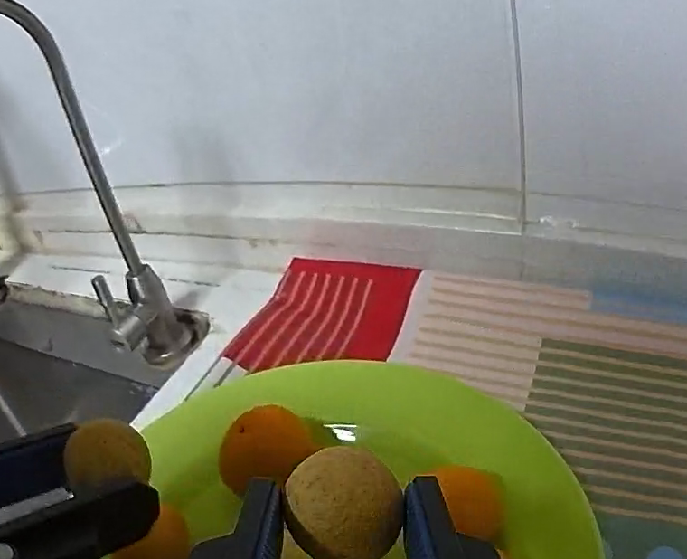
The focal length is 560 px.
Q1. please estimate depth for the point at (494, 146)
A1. 29.7 centimetres

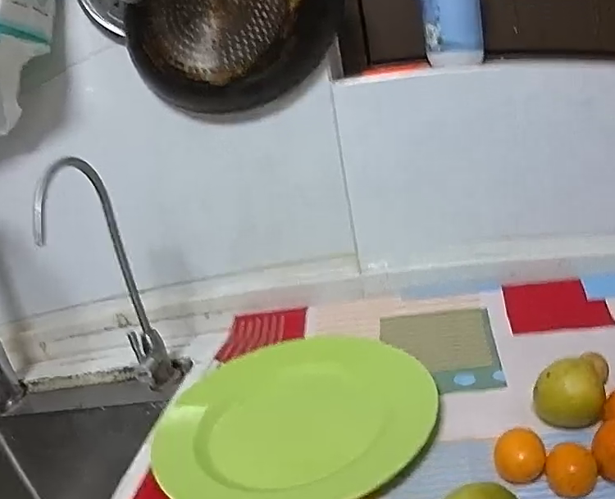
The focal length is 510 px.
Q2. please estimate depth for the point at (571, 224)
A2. 49.3 centimetres

